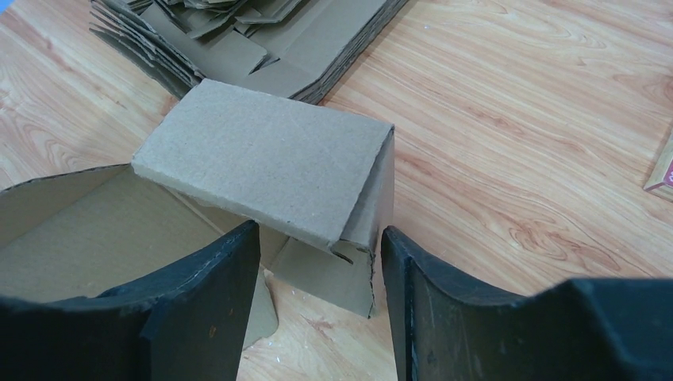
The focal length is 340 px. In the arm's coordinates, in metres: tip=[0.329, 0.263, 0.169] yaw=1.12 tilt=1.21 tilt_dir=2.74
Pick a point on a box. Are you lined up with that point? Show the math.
Box: pixel (659, 182)
Spot straight below the gripper: (319, 229)
Gap right in the image ≈ 0.240 m
Gap up in the image ≈ 0.057 m
Image right, in the arm's axes = (cos(yaw), sin(yaw)) = (cos(1.12), sin(1.12)) = (0.436, 0.900)
Image up, in the arm's axes = (-sin(yaw), cos(yaw)) = (-0.900, 0.436)
Move = gap right × image right + gap up × image up = 0.240 × (0.436, 0.900) + 0.057 × (-0.900, 0.436) = (0.053, 0.241) m
Goal = tip + move = (0.329, 0.263) + (0.053, 0.241) = (0.382, 0.504) m
Length of the move = √(0.053² + 0.241²) = 0.247 m
Lined up (within 0.02 m)? 0.247 ≥ 0.02, so no
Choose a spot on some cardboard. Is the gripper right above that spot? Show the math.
Cardboard: pixel (312, 35)
Spot straight below the gripper: (319, 229)
Gap right in the image ≈ -0.033 m
Gap up in the image ≈ 0.227 m
Image right, in the arm's axes = (cos(yaw), sin(yaw)) = (cos(1.12), sin(1.12)) = (0.436, 0.900)
Image up, in the arm's axes = (-sin(yaw), cos(yaw)) = (-0.900, 0.436)
Move = gap right × image right + gap up × image up = -0.033 × (0.436, 0.900) + 0.227 × (-0.900, 0.436) = (-0.219, 0.069) m
Goal = tip + move = (0.329, 0.263) + (-0.219, 0.069) = (0.110, 0.332) m
Length of the move = √((-0.219)² + 0.069²) = 0.230 m
Lined up (within 0.02 m)? 0.230 ≥ 0.02, so no
